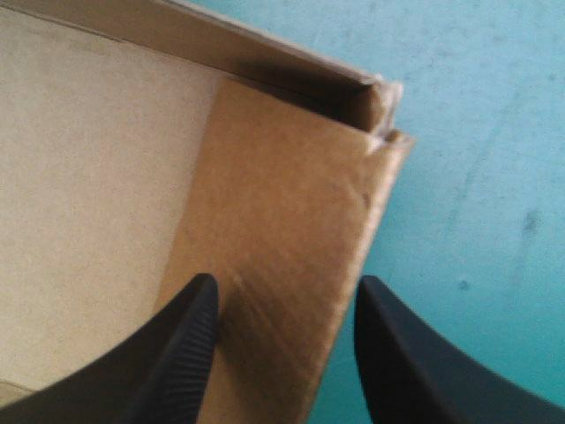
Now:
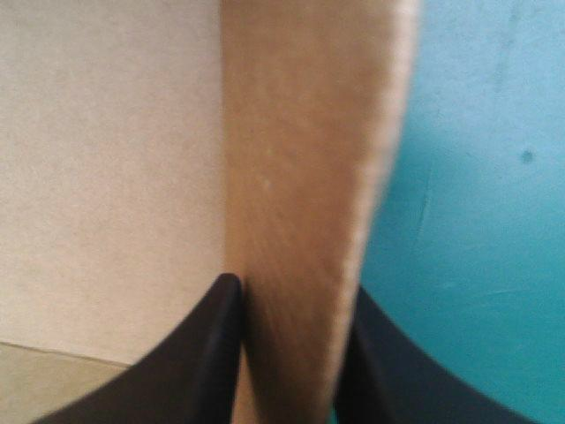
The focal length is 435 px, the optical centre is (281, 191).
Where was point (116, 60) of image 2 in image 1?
[154, 139]
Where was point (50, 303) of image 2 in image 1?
[31, 336]
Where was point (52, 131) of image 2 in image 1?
[79, 184]
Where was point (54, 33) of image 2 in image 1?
[105, 106]
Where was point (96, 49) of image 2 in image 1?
[140, 127]
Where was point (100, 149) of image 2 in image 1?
[119, 208]
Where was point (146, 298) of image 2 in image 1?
hidden
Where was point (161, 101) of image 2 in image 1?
[185, 179]
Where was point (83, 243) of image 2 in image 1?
[79, 286]
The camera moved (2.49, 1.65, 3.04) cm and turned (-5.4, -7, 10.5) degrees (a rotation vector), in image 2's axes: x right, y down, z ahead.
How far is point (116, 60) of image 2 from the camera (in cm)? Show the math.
Match in image 1: (154, 139)
Lens distortion: small
Without the rotation = (154, 139) rotated by (5.4, 7, -10.5) degrees = (198, 118)
Disparity in x = 198 - 116 = 82 px
Pixels from centre = 198 - 281 = -83 px
Depth = (focal length × move right - pixels from centre × move ahead) / disparity = (435 × 2.49 - (-83) × 3.04) / 82 = (1083.15 - (-252.32)) / 82 = 1335.47 / 82 = 16.3 cm
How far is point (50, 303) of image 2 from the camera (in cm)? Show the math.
Match in image 1: (31, 336)
Lens distortion: small
Without the rotation = (31, 336) rotated by (5.4, 7, -10.5) degrees = (127, 320)
Disparity in x = 127 - 50 = 77 px
Pixels from centre = 127 - 281 = -154 px
Depth = (focal length × move right - pixels from centre × move ahead) / disparity = (435 × 2.49 - (-154) × 3.04) / 77 = (1083.15 - (-468.16)) / 77 = 1551.31 / 77 = 20.1 cm
